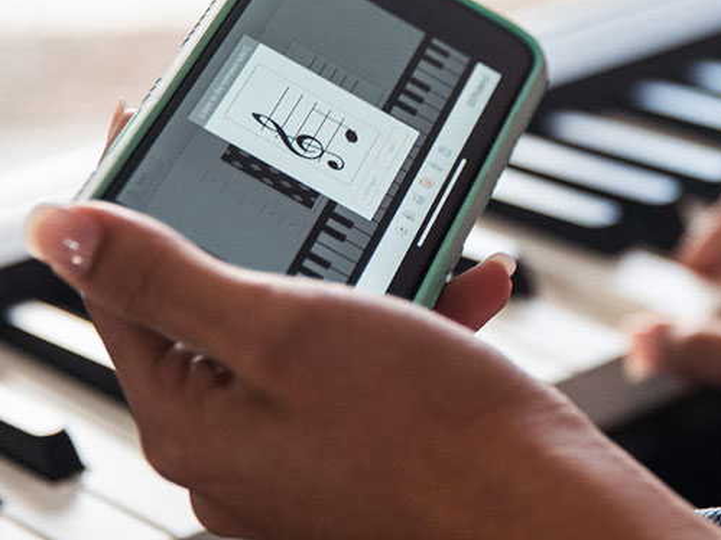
(1) Any idea how far the smartphone at (330,117) is from the green phone case at (224,9)?
A. 18 millimeters
B. 37 millimeters
Solution: B
(2) Which is nearer in depth, point (260,178) or point (149,301)?
A. point (260,178)
B. point (149,301)
Solution: B
(3) Would you say the smartphone sits under 1000 millimeters away from the camera?
A. No
B. Yes
Solution: B
(4) Straight-line distance, point (583,234) to point (385,214)?
A. 174 millimeters
B. 248 millimeters
Solution: B
(5) What distance is the green phone case from the camera at?
A. 1106 millimeters
B. 596 millimeters
C. 321 millimeters
D. 173 millimeters
Solution: B
(6) how far away is point (385,214) from the camera in this shot
A. 301 millimeters
B. 596 millimeters
Solution: B
(7) please estimate depth for point (583,234)
A. 1467 millimeters
B. 4494 millimeters
C. 838 millimeters
D. 2568 millimeters
Solution: C
(8) How far does point (260,178) sit from point (149,301)?
A. 53 millimeters
B. 106 millimeters
C. 423 millimeters
D. 211 millimeters
Solution: B
